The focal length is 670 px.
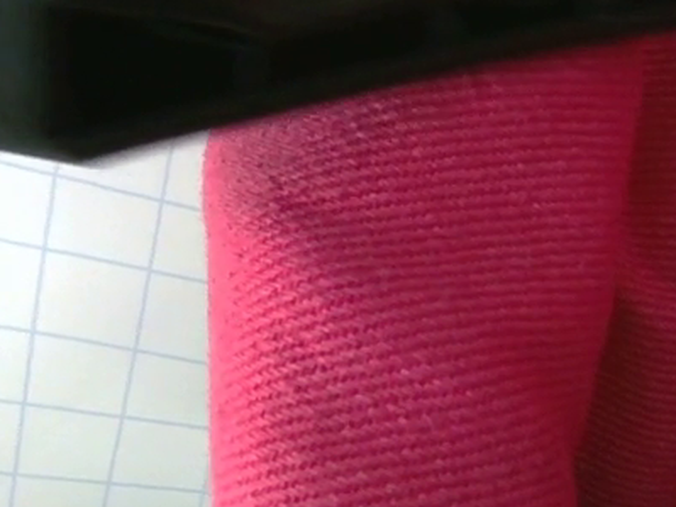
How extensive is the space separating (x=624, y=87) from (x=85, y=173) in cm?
57.8

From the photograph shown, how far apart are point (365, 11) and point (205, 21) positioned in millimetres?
11

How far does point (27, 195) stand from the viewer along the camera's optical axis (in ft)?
1.913

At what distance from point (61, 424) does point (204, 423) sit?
127 millimetres

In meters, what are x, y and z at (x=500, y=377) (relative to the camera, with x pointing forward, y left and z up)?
(0.056, -0.014, -0.011)

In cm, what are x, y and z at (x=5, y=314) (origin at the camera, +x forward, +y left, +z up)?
(60.3, 28.6, -5.4)

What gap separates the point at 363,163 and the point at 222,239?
0.61 inches

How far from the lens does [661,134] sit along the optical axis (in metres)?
0.068

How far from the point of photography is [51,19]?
0.143 ft

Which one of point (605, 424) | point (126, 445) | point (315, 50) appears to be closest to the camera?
point (315, 50)

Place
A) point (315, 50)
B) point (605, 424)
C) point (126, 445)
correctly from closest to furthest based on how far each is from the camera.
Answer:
point (315, 50)
point (605, 424)
point (126, 445)

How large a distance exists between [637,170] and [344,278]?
3.7 cm

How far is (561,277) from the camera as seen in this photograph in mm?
59

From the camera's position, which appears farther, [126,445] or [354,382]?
[126,445]

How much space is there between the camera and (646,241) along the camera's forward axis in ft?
0.231

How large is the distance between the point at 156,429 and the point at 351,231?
2.106ft

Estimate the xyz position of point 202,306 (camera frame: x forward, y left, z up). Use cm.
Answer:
(62.9, 12.4, -4.9)

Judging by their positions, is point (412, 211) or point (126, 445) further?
point (126, 445)

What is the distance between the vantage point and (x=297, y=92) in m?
0.052

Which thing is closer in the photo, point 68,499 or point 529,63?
point 529,63

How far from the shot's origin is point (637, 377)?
0.237 ft

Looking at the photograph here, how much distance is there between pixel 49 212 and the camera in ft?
1.933

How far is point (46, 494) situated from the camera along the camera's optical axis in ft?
2.130
